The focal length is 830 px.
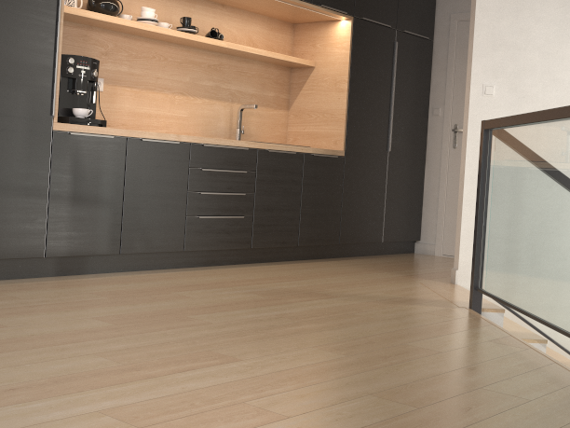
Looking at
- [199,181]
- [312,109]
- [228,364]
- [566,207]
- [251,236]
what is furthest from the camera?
[312,109]

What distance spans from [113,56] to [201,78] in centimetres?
80

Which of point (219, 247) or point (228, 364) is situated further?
point (219, 247)

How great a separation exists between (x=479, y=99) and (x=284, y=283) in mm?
1742

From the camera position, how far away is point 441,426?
2288 mm

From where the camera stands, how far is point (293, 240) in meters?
6.07

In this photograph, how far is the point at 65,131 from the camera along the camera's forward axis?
15.0 ft

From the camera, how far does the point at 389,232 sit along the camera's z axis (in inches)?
276

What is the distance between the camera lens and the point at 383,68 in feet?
22.1

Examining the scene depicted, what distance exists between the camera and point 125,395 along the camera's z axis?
2400 millimetres

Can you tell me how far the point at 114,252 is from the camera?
15.9ft

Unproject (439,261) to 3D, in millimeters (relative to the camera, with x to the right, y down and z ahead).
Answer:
(1267, 389, 6790)

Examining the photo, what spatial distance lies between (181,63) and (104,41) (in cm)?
67

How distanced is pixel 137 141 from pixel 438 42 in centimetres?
343

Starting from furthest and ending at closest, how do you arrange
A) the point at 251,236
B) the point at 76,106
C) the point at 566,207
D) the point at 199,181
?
the point at 251,236
the point at 199,181
the point at 76,106
the point at 566,207

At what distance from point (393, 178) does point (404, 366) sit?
4.13 metres

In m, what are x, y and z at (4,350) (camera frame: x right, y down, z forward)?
(-0.96, 0.46, 2.86)

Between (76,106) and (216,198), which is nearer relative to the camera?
(76,106)

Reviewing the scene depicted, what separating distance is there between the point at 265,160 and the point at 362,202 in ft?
4.01

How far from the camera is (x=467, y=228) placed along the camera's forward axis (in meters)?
5.35

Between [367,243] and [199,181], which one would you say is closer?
[199,181]

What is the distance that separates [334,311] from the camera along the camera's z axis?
4039mm

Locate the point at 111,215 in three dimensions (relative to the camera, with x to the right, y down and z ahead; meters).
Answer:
(-1.01, 0.01, 4.82)
